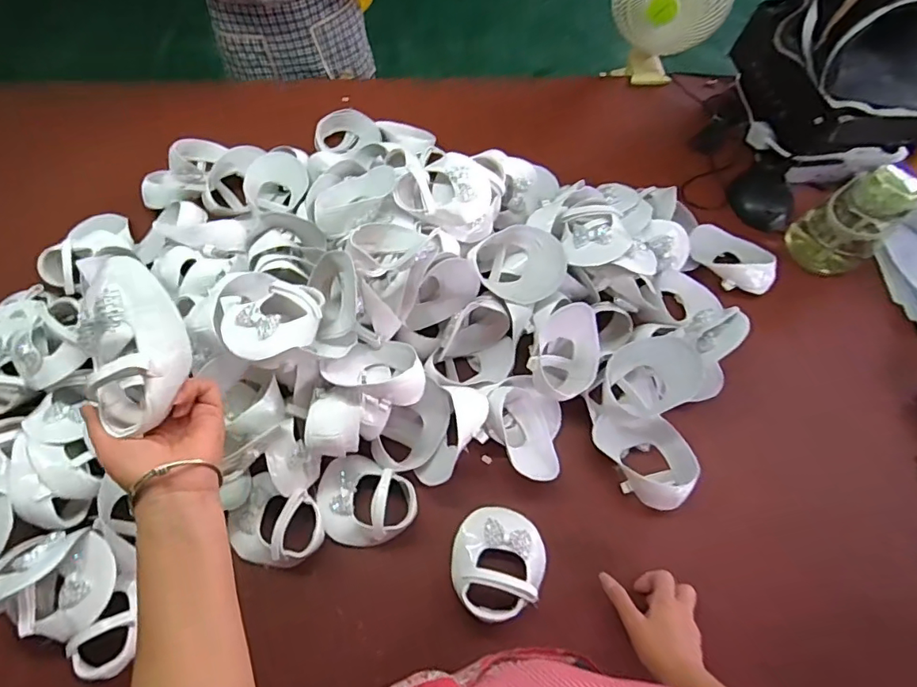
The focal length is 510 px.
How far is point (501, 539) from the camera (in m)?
0.648
